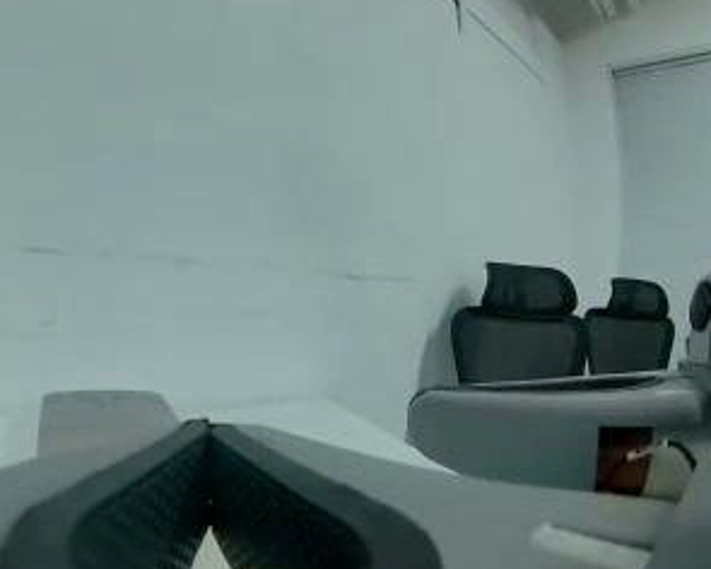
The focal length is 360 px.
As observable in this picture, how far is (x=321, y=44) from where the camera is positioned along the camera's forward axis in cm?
82.1

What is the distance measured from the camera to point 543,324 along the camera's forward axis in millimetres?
1244

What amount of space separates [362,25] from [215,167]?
643mm

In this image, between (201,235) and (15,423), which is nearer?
(15,423)

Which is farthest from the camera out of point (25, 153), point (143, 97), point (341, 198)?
point (341, 198)

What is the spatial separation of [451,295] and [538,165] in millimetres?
978

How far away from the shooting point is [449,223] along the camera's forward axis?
4.072ft

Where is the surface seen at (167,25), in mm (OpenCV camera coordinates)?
(-333, -522, 547)

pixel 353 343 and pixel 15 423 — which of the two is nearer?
pixel 15 423

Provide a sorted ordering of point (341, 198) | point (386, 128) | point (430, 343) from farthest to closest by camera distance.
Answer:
point (430, 343) → point (386, 128) → point (341, 198)

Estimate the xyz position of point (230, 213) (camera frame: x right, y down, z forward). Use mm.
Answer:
(-247, -145, 697)

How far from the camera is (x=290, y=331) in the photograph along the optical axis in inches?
33.02

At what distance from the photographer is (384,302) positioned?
1.05 m

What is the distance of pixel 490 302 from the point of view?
121.6cm

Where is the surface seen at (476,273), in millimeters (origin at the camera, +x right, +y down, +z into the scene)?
(438, -35, 1392)

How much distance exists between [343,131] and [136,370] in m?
0.74

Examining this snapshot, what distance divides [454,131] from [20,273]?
1.31m

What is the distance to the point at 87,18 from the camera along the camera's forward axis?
43.5 centimetres

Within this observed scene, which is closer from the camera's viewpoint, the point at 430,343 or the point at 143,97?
the point at 143,97

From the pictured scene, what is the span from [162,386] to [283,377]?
0.29m

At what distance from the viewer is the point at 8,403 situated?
0.43m

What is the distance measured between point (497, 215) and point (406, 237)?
23.16 inches

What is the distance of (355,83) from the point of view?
908 mm
